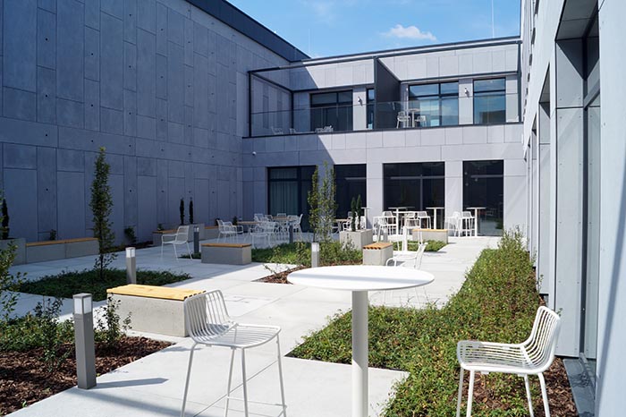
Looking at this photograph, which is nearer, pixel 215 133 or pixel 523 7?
pixel 523 7

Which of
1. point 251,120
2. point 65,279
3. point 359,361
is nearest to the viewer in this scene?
point 359,361

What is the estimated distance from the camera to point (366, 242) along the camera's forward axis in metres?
16.2

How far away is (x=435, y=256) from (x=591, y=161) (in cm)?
967

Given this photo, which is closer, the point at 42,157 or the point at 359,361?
the point at 359,361

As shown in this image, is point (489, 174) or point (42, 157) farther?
point (489, 174)

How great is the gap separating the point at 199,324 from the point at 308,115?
2094 centimetres

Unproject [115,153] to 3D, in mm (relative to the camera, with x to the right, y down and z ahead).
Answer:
(-6635, -1851, 16828)

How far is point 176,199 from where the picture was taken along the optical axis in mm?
19766

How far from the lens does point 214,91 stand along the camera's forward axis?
22.4 metres

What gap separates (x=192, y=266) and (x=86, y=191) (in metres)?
5.56

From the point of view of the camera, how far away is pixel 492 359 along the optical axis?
127 inches

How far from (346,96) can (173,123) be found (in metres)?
10.8

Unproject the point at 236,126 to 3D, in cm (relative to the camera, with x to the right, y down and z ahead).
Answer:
(-369, -395, 2412)

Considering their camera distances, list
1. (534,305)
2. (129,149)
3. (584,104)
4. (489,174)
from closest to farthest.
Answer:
(584,104) → (534,305) → (129,149) → (489,174)

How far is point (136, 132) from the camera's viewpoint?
17703 millimetres

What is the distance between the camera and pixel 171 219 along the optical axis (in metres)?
19.5

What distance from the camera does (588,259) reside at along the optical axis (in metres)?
4.74

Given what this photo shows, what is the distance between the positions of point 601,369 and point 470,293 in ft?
18.2

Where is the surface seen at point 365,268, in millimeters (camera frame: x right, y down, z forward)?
(449, 510, 4289)

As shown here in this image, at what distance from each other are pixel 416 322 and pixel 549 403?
2641 mm

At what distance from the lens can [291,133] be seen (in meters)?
24.0

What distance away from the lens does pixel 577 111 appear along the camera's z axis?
4941 mm
